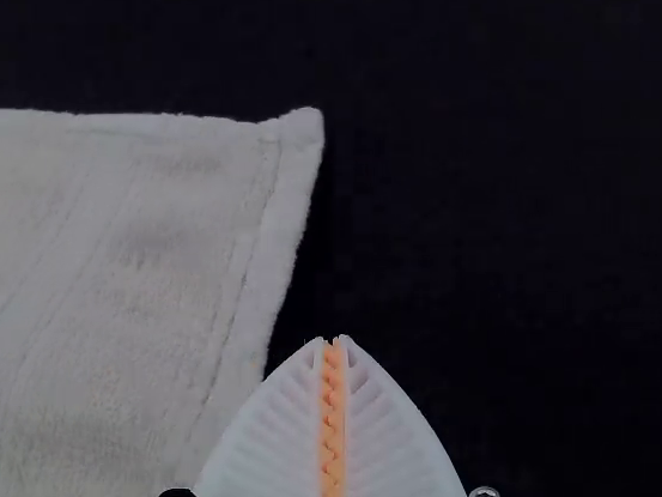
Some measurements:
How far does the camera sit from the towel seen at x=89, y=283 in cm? About 19.7 centimetres
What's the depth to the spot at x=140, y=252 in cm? About 20.0 centimetres
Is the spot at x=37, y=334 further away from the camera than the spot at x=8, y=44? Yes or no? No
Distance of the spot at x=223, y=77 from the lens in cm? About 23.0 centimetres
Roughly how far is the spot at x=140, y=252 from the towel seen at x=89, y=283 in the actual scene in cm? About 2.0 centimetres
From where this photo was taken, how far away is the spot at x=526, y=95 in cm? About 21.0 centimetres
